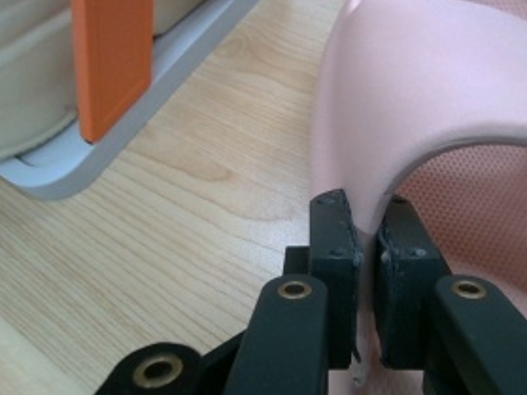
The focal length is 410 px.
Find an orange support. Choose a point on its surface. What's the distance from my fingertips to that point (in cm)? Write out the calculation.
Where the fingertips would meet: at (356, 235), depth ≈ 11.2 cm
Orange support: at (112, 0), depth ≈ 15.0 cm
Ahead = object depth − fingertip depth = 15.0 − 11.2 = 3.8 cm
Right of the fingertips ≈ -8.7 cm
Down from the fingertips ≈ -8.4 cm
Distance = √(ahead² + right² + down²) = √(3.8² + (-8.7)² + (-8.4)²) = 12.7 cm
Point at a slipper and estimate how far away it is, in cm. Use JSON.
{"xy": [476, 121], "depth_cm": 8.4}
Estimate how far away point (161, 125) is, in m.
0.191
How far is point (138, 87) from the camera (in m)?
0.179
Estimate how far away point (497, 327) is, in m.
0.063
